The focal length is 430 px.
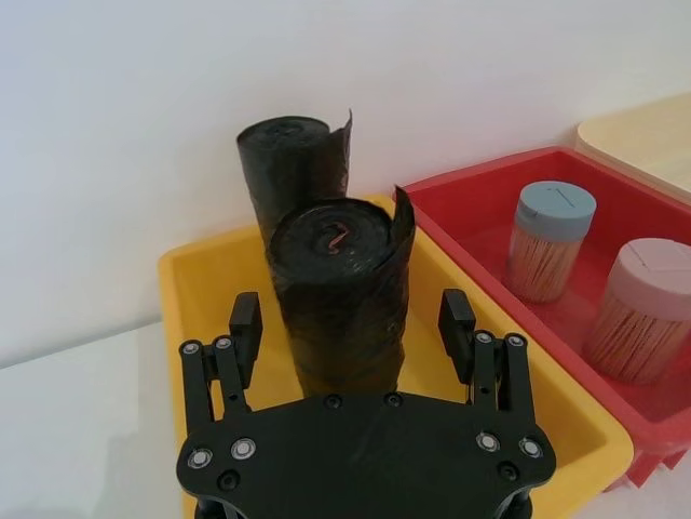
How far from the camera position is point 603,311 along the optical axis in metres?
0.263

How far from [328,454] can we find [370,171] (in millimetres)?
285

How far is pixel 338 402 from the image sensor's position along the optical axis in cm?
11.2

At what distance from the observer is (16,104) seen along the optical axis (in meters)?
0.244

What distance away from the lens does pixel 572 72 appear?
0.376 meters

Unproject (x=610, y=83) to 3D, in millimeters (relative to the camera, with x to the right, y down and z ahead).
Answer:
(250, -171, 398)

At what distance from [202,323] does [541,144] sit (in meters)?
0.349

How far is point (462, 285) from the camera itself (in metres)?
0.254

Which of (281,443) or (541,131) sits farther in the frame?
(541,131)

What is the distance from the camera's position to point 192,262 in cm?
31.1

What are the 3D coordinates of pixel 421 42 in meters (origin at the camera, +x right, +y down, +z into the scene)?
(0.055, -0.162, 0.310)

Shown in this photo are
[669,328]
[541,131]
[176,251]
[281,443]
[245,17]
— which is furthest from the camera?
[541,131]

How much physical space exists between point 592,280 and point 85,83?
387 millimetres

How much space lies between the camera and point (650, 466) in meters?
0.212

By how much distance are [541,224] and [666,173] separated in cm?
28.8

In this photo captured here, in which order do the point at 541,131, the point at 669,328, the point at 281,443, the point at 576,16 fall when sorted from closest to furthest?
the point at 281,443
the point at 669,328
the point at 576,16
the point at 541,131

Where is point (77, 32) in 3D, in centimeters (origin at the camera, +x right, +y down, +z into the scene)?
(-15.0, -12.9, 23.6)

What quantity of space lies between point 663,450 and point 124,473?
0.922 ft

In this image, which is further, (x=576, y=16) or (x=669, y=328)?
(x=576, y=16)

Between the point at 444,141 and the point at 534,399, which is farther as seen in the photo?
the point at 444,141

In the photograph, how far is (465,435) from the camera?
10.2 centimetres

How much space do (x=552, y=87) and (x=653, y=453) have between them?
12.35 inches

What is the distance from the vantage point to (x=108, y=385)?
0.306m
